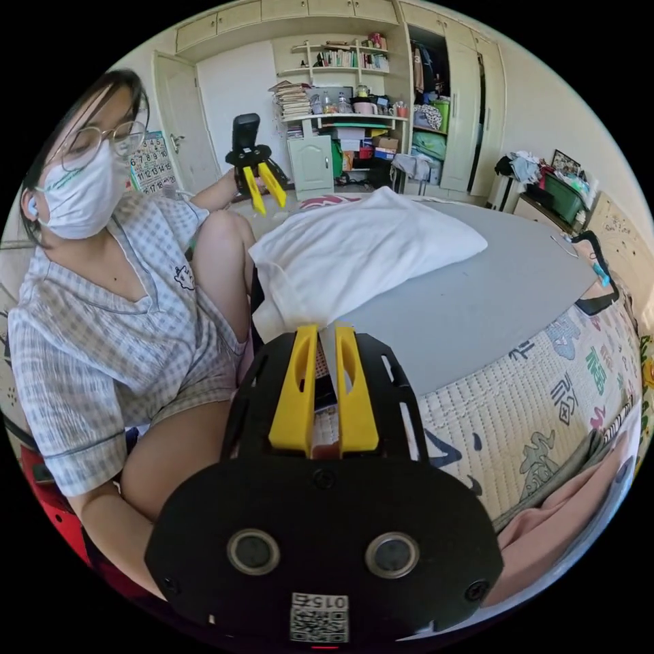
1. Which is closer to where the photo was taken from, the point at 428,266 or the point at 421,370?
the point at 421,370
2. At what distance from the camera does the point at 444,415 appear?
6.3 inches
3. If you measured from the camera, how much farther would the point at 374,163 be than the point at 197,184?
13.3 inches
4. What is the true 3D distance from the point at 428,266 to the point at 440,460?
9.5 inches
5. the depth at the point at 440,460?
5.4 inches
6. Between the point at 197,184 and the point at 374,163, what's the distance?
79.3 inches
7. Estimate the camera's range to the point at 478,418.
6.0 inches
